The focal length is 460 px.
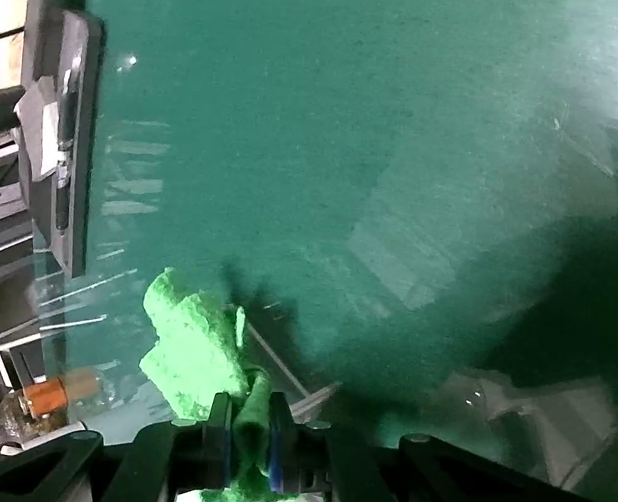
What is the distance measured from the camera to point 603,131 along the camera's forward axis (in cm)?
9.0

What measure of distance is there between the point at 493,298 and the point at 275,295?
0.09 meters

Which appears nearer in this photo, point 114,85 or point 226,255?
point 226,255

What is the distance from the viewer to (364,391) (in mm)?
160

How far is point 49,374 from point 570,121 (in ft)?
2.39

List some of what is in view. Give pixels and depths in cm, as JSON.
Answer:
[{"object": "green cloth", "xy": [195, 353], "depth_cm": 14.5}, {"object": "table", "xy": [375, 94], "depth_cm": 13.5}]

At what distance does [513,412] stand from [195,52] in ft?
0.62

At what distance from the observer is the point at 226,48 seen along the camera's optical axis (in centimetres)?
17.8

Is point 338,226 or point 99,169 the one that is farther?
point 99,169

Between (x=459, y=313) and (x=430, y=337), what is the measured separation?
14 millimetres

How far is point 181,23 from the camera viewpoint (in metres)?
0.20

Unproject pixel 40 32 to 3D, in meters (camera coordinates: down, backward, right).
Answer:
(-0.189, -0.302, -0.212)

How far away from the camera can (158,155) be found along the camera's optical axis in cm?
23.4

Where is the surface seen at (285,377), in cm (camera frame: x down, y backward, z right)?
(5.4, -19.1, -0.9)

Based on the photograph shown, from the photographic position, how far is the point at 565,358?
0.11 metres

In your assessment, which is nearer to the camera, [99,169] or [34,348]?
[99,169]

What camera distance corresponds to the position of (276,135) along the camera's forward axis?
16.8 centimetres

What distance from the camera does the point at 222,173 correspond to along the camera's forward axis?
19.6cm
